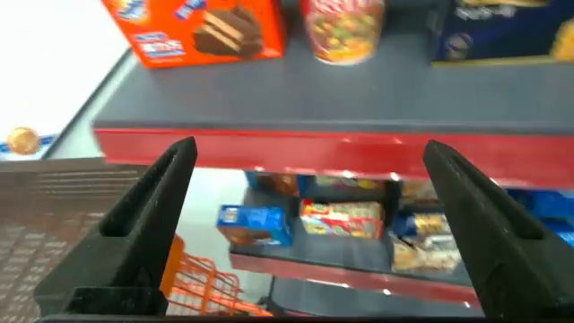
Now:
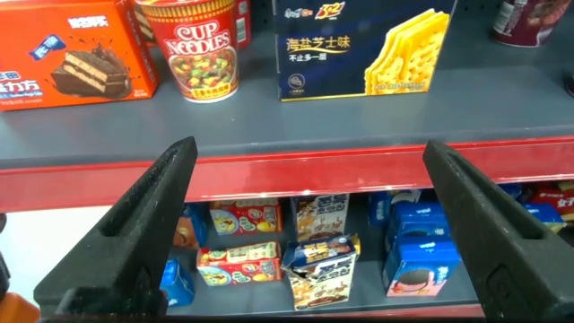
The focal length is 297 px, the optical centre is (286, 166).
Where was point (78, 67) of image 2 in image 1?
[216, 26]
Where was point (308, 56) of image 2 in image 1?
[488, 13]
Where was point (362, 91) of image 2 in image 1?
[546, 52]
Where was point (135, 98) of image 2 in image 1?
[267, 57]
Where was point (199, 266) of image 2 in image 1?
[302, 216]
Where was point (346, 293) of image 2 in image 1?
[450, 266]
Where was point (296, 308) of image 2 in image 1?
[393, 269]
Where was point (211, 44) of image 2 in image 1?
[362, 0]
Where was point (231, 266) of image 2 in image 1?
[333, 221]
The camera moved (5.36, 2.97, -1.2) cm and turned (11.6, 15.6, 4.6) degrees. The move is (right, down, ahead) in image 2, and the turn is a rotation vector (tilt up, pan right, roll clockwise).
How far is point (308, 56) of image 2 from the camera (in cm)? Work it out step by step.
Same point in image 1: (488, 13)
Lens distortion: small
Without the rotation = (488, 13) rotated by (-11.6, -15.6, -4.6) degrees = (368, 86)
Disparity in x = 368 - 308 = 60 px
Pixels from centre = 368 - 286 = 82 px
Depth = (focal length * move right - pixels from centre * move ahead) / disparity = (297 * 5.36 - 82 * (-1.2)) / 60 = (1591.92 - (-98.4)) / 60 = 1690.32 / 60 = 28.2 cm
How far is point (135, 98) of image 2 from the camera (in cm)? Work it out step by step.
Same point in image 1: (267, 57)
Lens distortion: small
Without the rotation = (267, 57) rotated by (-11.6, -15.6, -4.6) degrees = (179, 122)
Disparity in x = 179 - 135 = 44 px
Pixels from centre = 179 - 286 = -107 px
Depth = (focal length * move right - pixels from centre * move ahead) / disparity = (297 * 5.36 - (-107) * (-1.2)) / 44 = (1591.92 - 128.4) / 44 = 1463.52 / 44 = 33.3 cm
